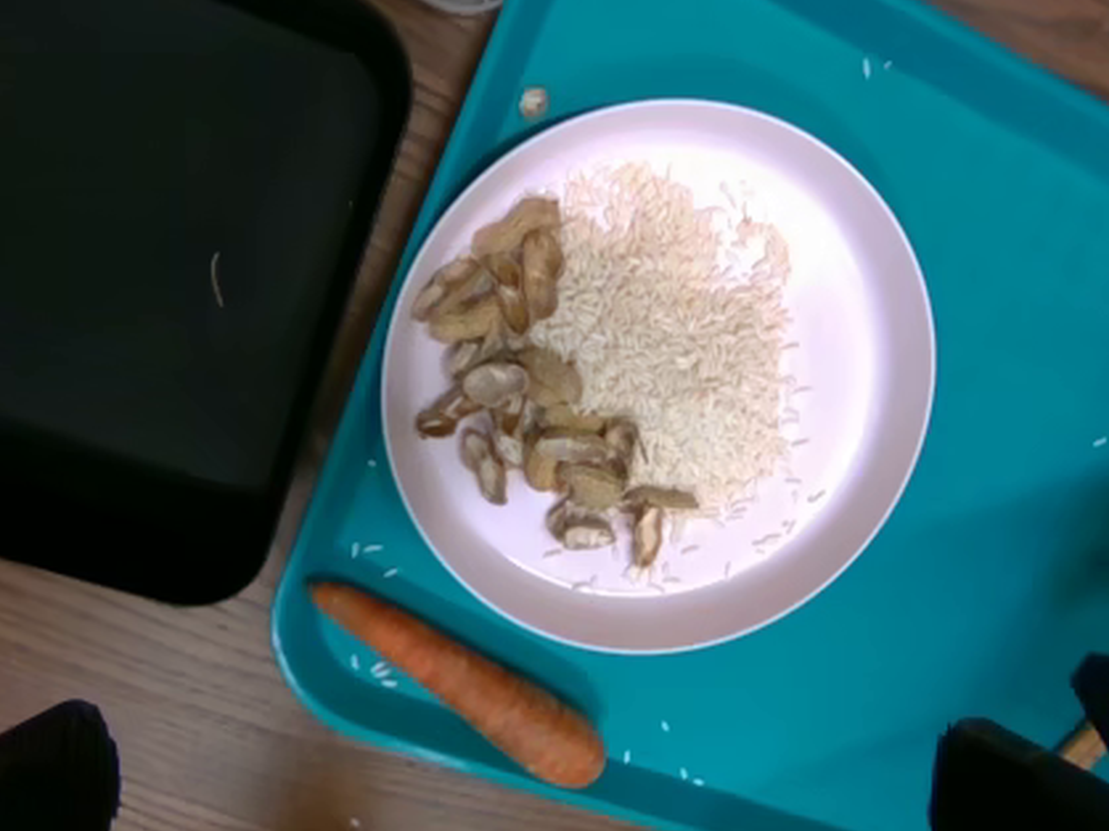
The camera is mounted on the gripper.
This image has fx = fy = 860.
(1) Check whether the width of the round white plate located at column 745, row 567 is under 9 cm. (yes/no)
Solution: no
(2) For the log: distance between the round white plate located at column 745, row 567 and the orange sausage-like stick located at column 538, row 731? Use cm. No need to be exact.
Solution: 10
